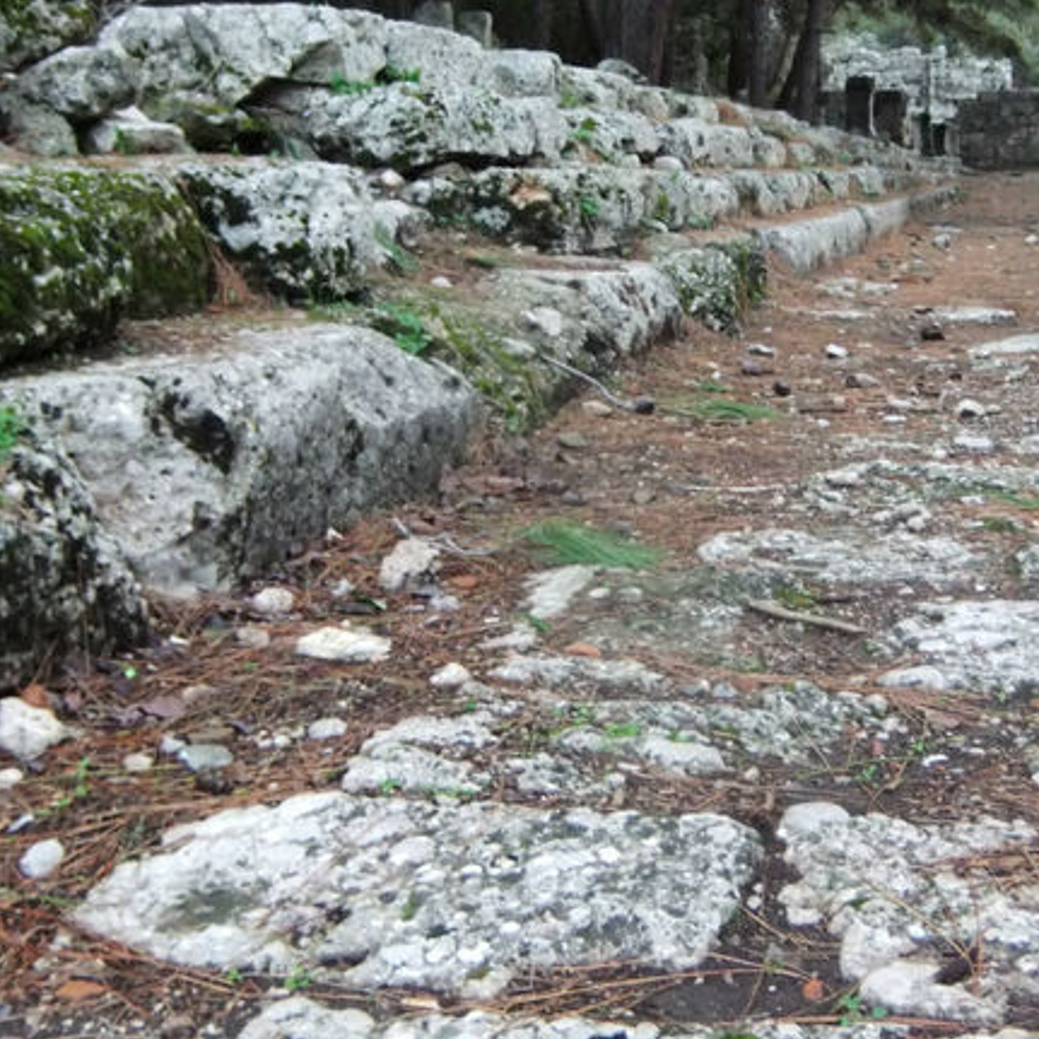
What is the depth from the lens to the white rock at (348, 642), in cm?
184.3
